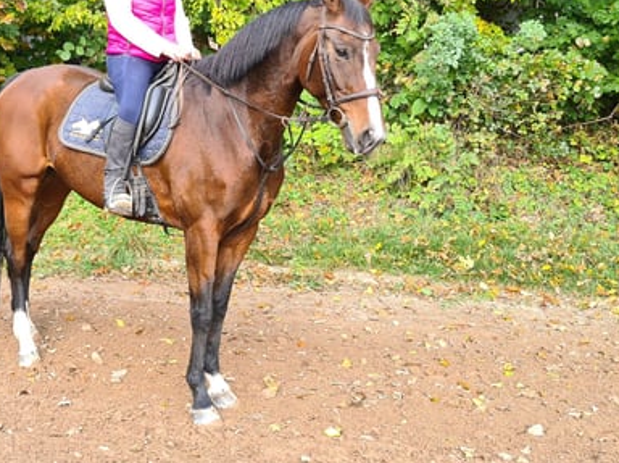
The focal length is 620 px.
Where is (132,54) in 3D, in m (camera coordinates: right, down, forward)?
(-1.12, -1.12, 3.75)

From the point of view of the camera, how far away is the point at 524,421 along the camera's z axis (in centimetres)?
411

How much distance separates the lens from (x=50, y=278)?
20.0ft

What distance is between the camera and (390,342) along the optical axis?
5.16 m

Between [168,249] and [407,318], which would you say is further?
[168,249]

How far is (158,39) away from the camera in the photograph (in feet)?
11.9

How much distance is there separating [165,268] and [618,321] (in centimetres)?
426

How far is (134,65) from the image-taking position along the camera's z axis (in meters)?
3.72

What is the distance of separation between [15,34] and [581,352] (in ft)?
26.5

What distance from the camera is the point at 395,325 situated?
5.53 metres

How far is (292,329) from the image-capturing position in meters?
5.31

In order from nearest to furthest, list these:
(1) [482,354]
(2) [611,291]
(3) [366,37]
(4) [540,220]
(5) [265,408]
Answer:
1. (3) [366,37]
2. (5) [265,408]
3. (1) [482,354]
4. (2) [611,291]
5. (4) [540,220]

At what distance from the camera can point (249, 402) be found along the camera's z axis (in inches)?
162

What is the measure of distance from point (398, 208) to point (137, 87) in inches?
184

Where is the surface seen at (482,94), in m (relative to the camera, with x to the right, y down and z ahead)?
(2.26, -1.84, 8.45)

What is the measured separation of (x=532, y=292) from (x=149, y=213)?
4.10 m

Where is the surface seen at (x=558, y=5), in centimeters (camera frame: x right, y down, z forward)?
(361, -333, 932)

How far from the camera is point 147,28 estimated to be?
3.63m

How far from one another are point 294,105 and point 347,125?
1.69 ft

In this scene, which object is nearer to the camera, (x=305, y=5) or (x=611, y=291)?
(x=305, y=5)

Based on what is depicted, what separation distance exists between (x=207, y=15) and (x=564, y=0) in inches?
205

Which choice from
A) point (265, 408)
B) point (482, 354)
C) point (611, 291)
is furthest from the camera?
point (611, 291)
